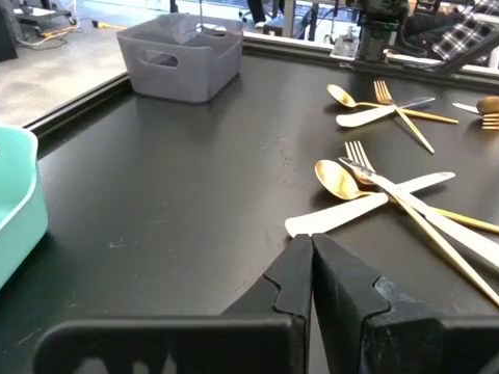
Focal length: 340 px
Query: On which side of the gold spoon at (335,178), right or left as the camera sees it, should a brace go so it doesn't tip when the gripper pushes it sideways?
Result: right
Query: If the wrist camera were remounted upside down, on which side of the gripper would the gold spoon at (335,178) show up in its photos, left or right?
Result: left
